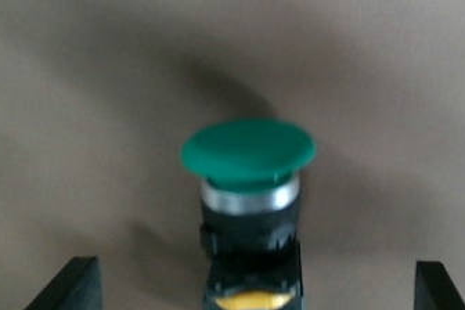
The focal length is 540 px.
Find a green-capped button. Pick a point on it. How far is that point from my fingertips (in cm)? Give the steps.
Where the fingertips would meet: at (262, 274), depth: about 16.4 cm
Green-capped button: at (247, 154), depth: about 15.1 cm
Forward = object depth - fingertip depth = 15.1 - 16.4 = -1.3 cm
Right of the fingertips: about -0.4 cm
Down from the fingertips: about -3.9 cm
Total distance = sqrt(forward^2 + right^2 + down^2) = sqrt((-1.3)^2 + (-0.4)^2 + (-3.9)^2) = 4.1 cm
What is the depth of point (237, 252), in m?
0.154
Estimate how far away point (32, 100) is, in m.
0.167
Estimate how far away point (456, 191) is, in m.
0.181
